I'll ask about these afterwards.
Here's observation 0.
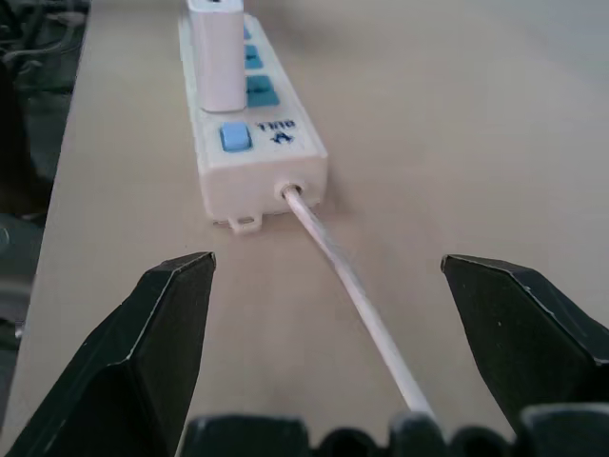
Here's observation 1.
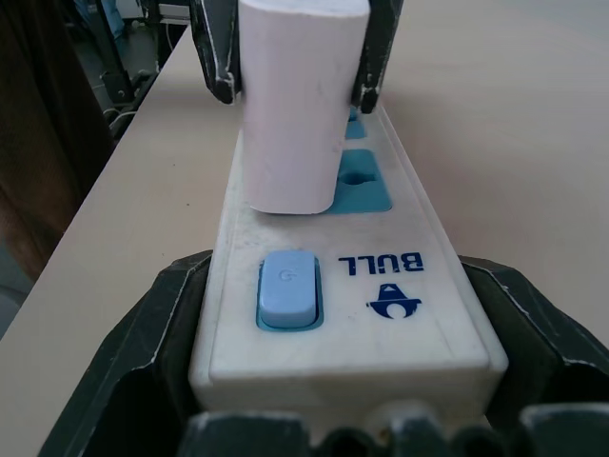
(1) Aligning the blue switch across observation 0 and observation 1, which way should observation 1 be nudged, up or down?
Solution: Up.
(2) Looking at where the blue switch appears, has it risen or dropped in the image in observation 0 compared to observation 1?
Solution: Risen.
